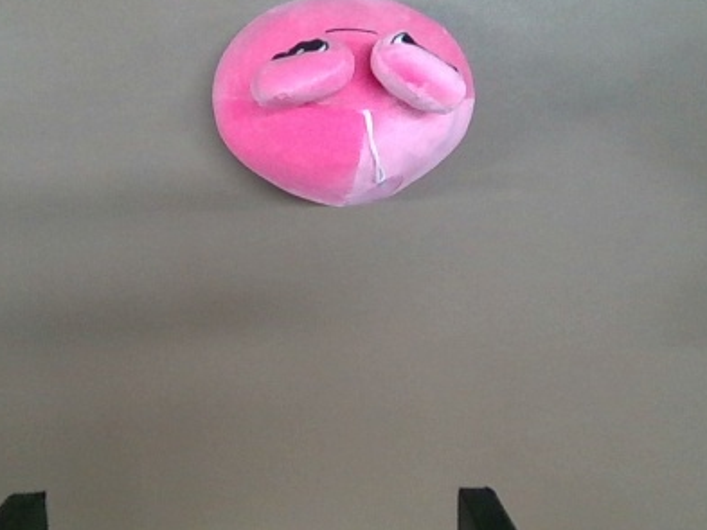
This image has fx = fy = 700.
**Question:** Checking: how far is the spot at pixel (x=90, y=430) from my camera right now?
[a] 19.3 centimeters
[b] 120.7 centimeters
[c] 65.5 centimeters
[d] 35.5 centimeters
**Answer:** [c]

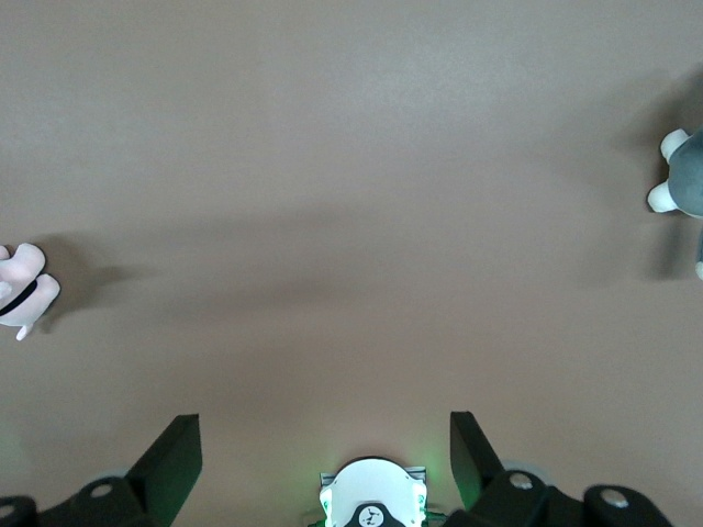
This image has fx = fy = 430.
**Question:** Checking: how far is the spot at pixel (x=562, y=291) from my camera right now?
[a] 98.0 centimeters
[b] 64.1 centimeters
[c] 27.5 centimeters
[d] 42.0 centimeters
**Answer:** [b]

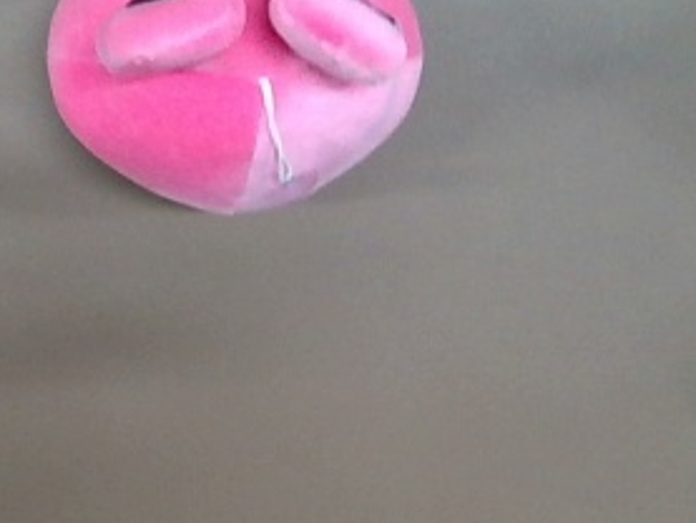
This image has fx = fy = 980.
**Question:** Checking: how far is the spot at pixel (x=420, y=441) from my camera right now?
[a] 129.2 centimeters
[b] 528.4 centimeters
[c] 63.9 centimeters
[d] 261.3 centimeters
**Answer:** [c]

